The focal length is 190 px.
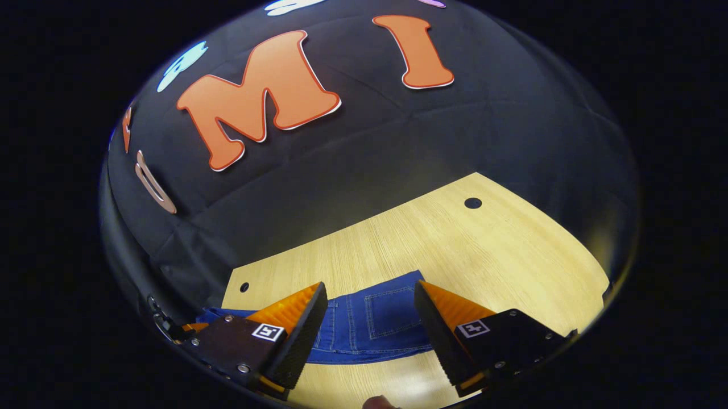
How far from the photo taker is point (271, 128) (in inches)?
11.95

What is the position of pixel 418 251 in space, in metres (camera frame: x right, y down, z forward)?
(0.125, 0.112, 0.400)

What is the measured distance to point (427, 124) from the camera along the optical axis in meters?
0.382

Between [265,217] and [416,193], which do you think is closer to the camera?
[265,217]

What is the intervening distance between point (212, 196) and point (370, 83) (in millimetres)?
500

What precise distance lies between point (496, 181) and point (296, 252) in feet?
2.586

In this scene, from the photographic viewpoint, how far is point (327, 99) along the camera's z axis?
296mm

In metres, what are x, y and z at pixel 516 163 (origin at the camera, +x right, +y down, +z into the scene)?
(0.577, -0.198, 0.492)

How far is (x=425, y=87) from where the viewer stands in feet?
1.026

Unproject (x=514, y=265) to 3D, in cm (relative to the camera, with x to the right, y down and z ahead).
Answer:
(30.4, 13.0, 26.0)

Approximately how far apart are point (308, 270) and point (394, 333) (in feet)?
1.023

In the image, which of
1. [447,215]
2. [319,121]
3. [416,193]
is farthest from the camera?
[416,193]

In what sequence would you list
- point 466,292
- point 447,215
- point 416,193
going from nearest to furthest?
point 466,292 → point 447,215 → point 416,193

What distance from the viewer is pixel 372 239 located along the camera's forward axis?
487 millimetres

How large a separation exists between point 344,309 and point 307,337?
0.278 meters

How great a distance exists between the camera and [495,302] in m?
0.222

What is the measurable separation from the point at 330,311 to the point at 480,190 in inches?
22.18

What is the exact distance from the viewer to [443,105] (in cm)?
35.2

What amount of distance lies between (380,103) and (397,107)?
0.042m

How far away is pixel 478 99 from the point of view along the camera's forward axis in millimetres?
350

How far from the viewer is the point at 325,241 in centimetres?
55.1

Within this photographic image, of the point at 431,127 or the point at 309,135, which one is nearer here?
the point at 309,135

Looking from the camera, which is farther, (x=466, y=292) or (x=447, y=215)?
(x=447, y=215)
